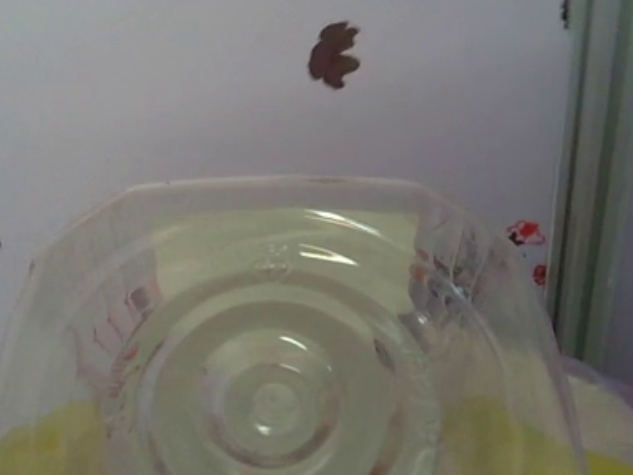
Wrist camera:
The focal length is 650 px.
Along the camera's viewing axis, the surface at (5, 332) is 46.3 cm out.
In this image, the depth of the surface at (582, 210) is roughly 46.9 cm.
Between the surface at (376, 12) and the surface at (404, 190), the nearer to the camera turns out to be the surface at (376, 12).
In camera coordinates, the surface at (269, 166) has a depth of 43.1 cm.
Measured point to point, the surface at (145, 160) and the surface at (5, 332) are 17.6 cm apart.
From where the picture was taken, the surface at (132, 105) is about 39.2 cm away.
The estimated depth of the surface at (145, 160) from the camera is 41.3 cm.
